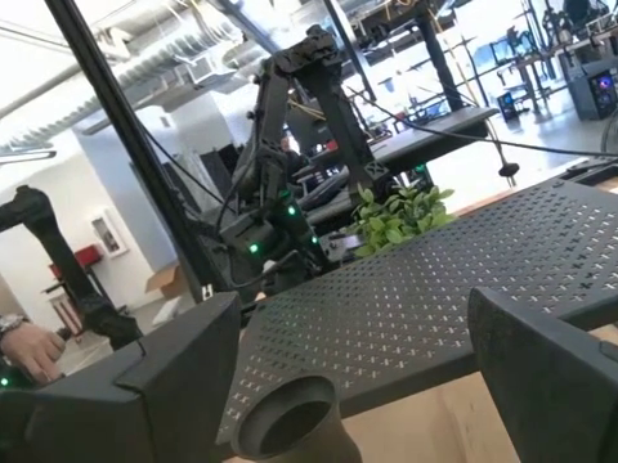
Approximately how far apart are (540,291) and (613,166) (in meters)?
0.583

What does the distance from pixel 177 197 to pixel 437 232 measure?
520 millimetres

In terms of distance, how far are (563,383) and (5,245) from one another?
19.529 feet

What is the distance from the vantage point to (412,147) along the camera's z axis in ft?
3.604

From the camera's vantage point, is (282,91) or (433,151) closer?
(282,91)

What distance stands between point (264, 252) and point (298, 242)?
55 mm

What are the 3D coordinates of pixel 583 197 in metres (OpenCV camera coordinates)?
(0.213, -0.027, 0.317)

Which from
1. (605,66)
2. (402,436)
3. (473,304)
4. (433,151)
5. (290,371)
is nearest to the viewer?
(473,304)

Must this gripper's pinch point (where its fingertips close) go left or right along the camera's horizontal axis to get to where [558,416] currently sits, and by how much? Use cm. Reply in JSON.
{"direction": "right", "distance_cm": 3.1}

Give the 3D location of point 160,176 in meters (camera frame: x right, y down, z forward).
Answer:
(-0.266, -0.098, 0.755)

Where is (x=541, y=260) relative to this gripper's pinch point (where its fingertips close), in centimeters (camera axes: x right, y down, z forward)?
(13.7, -0.1, 15.6)

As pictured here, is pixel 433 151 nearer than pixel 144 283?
Yes

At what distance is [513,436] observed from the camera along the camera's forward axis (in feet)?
0.282

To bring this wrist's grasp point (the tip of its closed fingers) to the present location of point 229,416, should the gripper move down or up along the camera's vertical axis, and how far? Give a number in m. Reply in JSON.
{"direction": "down", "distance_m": 0.093}

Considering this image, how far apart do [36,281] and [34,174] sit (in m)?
1.254

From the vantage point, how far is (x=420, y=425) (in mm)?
372

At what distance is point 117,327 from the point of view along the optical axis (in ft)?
2.746

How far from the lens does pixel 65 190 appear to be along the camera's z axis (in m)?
4.958

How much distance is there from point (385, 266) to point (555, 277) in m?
0.156

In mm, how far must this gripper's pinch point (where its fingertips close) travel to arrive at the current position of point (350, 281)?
270

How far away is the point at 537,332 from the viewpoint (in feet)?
0.253

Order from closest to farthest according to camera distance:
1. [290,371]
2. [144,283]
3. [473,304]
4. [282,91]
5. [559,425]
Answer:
[559,425], [473,304], [290,371], [282,91], [144,283]

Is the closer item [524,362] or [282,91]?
[524,362]

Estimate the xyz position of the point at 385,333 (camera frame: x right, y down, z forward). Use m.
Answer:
(0.049, 0.065, 0.266)

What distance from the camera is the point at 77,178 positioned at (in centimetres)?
495.2

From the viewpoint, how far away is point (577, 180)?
2.235 feet

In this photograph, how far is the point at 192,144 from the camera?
5542mm
